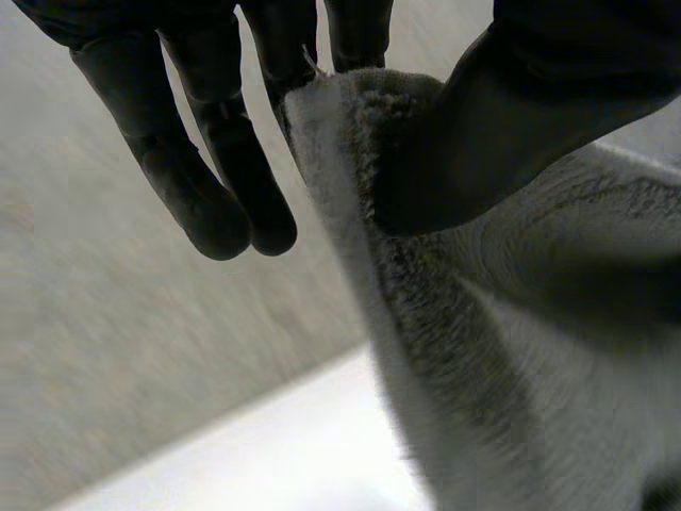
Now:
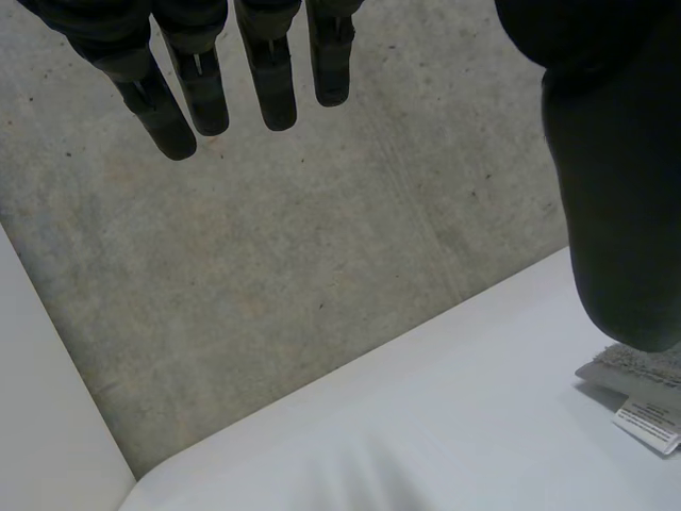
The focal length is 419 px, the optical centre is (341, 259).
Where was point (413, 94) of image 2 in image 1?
hidden
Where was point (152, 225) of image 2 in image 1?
out of view
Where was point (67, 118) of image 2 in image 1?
out of view
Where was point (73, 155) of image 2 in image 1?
out of view
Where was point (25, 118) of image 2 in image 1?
out of view
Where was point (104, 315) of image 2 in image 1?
out of view
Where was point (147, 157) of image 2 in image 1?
out of view
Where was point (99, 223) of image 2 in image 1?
out of view
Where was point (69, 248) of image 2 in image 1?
out of view
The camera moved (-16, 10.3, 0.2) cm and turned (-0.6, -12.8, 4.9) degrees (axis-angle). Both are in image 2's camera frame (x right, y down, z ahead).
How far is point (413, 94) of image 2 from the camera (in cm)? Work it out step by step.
Same point in image 1: hidden, so can't triangulate
Depth by eye ≈ 67.7 cm
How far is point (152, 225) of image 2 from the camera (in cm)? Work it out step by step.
Same point in image 1: out of view, so can't triangulate
Depth by eye ≈ 63.7 cm
